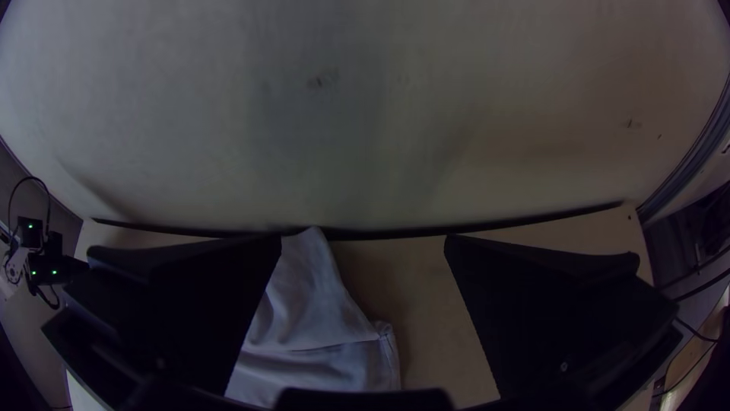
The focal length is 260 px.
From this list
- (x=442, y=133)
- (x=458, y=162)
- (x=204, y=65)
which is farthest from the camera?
(x=458, y=162)

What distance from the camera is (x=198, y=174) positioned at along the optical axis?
0.738 ft

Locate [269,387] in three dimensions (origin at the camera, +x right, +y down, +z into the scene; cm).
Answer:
(-9.8, 22.2, 19.0)

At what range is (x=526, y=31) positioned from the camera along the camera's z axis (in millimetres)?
100

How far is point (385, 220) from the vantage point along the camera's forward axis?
0.272 metres

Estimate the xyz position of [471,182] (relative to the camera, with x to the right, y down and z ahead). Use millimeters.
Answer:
(92, 7, 212)

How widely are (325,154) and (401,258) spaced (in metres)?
0.138

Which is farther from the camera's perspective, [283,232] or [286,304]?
[283,232]

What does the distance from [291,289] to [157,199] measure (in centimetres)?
23.3

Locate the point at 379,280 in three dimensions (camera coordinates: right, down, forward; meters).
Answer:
(0.016, 0.107, 0.247)

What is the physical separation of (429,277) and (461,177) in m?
0.106

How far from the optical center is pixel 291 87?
0.142 metres

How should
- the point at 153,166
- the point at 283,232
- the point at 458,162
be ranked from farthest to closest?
1. the point at 283,232
2. the point at 153,166
3. the point at 458,162

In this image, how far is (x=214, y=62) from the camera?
12.5 centimetres

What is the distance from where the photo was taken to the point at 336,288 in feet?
0.761

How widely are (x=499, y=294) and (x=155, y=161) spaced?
0.301 meters

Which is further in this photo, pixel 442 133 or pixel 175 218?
pixel 175 218

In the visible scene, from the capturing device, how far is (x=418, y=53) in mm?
121

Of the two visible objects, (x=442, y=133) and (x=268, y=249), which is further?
(x=442, y=133)

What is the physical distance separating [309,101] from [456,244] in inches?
4.46

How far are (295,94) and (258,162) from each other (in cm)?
8.2

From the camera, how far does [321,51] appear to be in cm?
12.2

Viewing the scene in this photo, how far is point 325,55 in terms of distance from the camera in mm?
124
